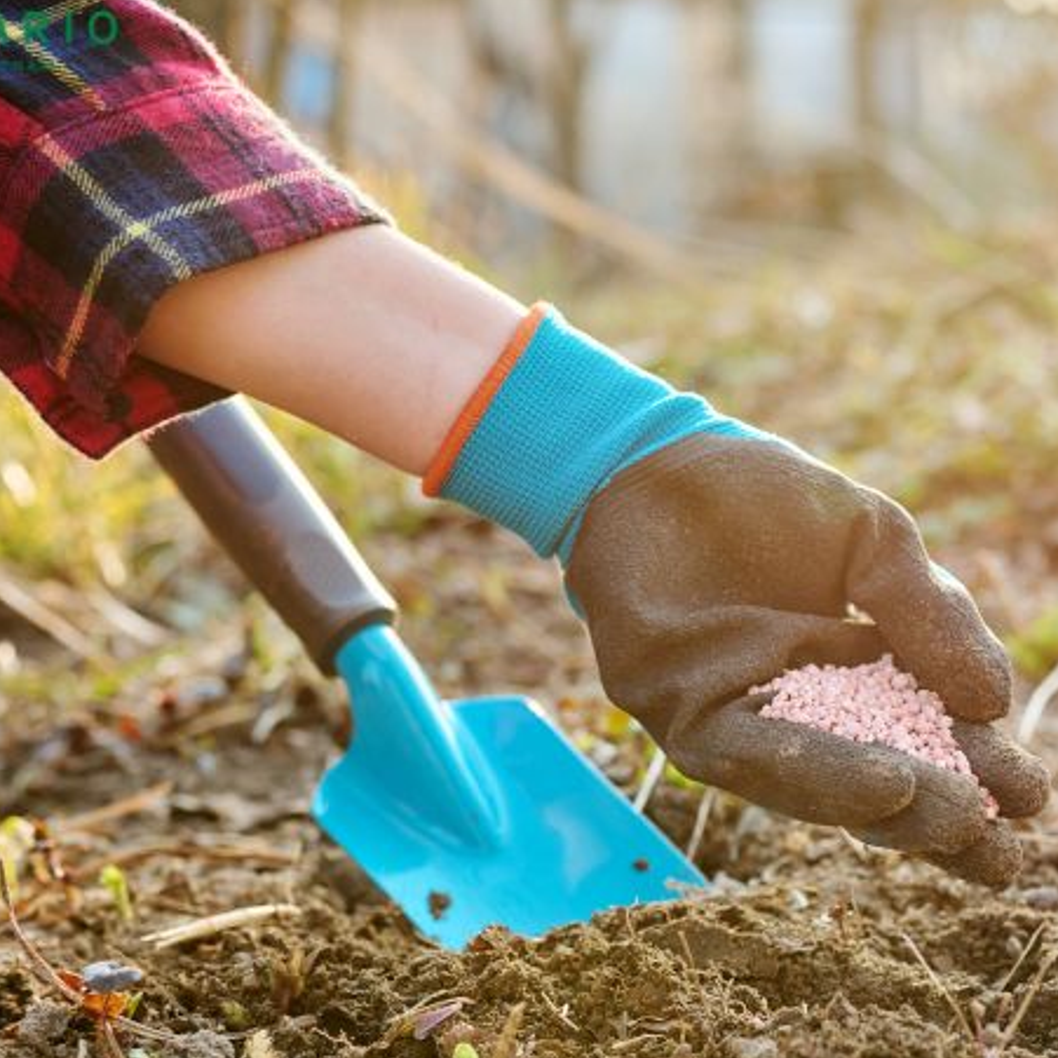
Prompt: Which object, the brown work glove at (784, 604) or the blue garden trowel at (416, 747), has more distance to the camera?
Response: the blue garden trowel

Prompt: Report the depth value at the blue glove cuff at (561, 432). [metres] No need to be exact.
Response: 0.69 metres

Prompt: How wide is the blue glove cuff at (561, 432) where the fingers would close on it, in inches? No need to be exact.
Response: 3 inches

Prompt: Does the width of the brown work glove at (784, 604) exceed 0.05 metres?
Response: yes

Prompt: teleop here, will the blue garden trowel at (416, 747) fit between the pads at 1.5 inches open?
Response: no

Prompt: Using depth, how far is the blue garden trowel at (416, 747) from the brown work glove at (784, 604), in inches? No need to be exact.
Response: 7 inches

